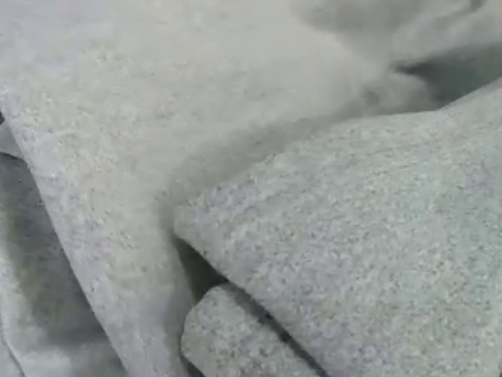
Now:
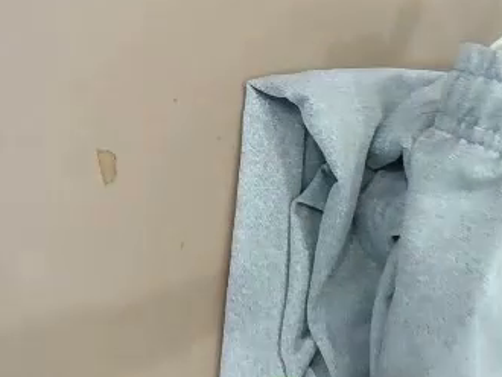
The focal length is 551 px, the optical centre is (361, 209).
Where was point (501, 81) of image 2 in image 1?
moved
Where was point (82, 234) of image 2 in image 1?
out of view
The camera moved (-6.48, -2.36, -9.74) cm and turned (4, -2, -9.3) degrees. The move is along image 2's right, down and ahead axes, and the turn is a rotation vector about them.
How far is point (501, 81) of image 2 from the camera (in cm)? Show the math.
Same point in image 1: it moved, so can't triangulate
Depth ≈ 21.7 cm
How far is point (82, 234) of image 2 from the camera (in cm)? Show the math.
Same point in image 1: out of view, so can't triangulate
Depth ≈ 17.4 cm
